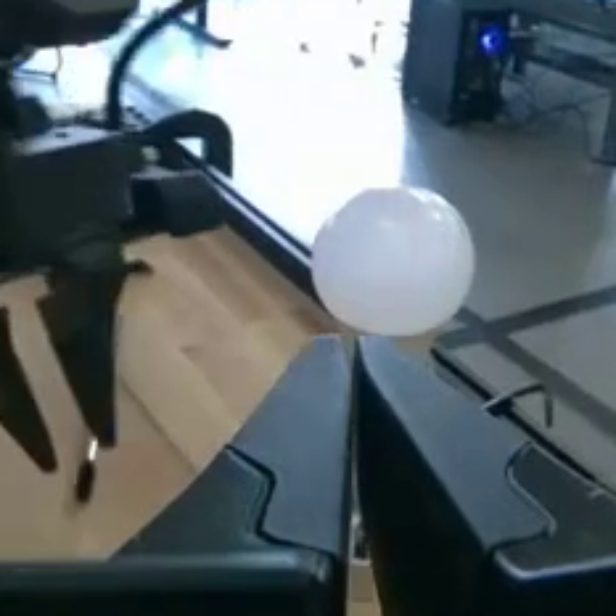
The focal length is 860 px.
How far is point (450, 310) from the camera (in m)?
0.307
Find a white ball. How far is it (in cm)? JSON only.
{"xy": [389, 249], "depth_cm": 30.0}
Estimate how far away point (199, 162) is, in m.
0.715
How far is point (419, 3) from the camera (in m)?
3.624
